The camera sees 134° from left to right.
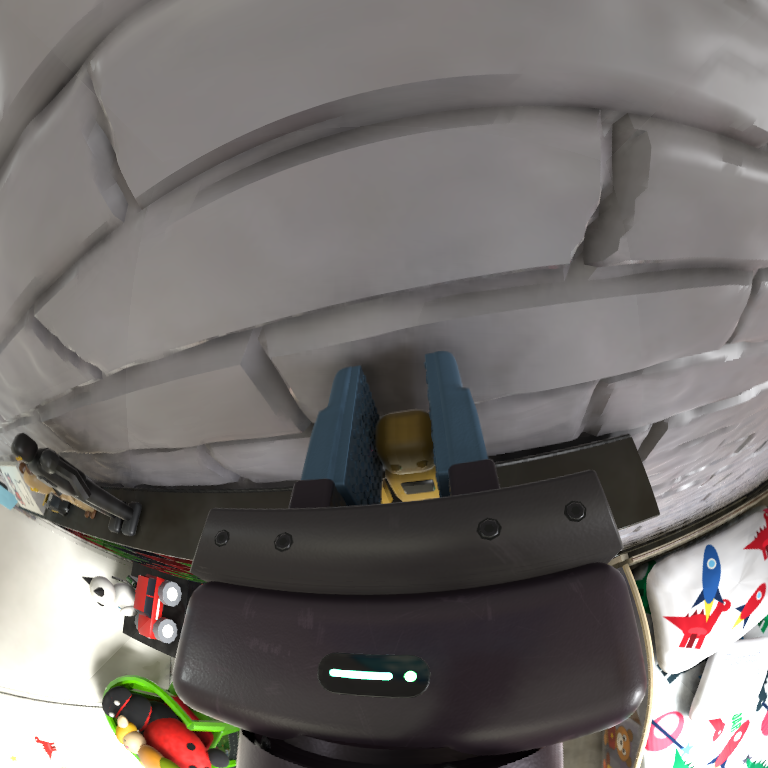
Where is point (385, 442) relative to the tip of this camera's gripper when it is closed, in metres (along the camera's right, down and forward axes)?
(-0.007, 0.016, -0.017)

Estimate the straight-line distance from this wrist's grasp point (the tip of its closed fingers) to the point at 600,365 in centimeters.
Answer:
9.6

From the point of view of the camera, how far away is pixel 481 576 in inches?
1.95

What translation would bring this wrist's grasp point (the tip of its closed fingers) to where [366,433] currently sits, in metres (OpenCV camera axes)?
(-0.013, 0.012, -0.021)

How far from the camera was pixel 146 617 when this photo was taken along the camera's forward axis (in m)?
0.60

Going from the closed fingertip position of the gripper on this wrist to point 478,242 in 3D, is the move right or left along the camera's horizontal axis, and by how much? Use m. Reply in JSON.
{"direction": "right", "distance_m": 0.023}

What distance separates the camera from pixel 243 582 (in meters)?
0.06

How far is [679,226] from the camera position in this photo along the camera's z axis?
0.254 ft

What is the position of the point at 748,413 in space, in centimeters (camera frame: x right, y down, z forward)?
(37.6, 3.0, 18.6)

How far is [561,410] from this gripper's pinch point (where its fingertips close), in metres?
0.10

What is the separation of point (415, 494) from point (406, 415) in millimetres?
48

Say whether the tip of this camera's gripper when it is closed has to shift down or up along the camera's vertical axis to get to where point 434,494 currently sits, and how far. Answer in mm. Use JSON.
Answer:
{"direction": "down", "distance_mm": 47}

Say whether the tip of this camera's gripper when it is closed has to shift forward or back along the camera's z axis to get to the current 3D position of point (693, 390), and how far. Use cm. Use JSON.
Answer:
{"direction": "forward", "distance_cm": 2.8}

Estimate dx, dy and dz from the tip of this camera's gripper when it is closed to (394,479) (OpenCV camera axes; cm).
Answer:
(-0.3, 3.5, 0.2)

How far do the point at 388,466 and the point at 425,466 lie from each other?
14mm

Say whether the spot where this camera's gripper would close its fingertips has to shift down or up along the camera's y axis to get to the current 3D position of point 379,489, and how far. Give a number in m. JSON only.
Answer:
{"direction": "down", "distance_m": 0.034}

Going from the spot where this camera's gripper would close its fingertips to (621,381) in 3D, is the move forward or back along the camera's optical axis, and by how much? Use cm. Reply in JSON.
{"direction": "forward", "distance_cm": 2.0}

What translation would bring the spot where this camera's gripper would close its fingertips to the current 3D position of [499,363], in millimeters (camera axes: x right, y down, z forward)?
(41, -13, 0)

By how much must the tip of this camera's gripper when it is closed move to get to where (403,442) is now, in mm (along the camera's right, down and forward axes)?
(-1, 15, -18)

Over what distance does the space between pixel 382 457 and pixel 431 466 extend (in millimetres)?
20
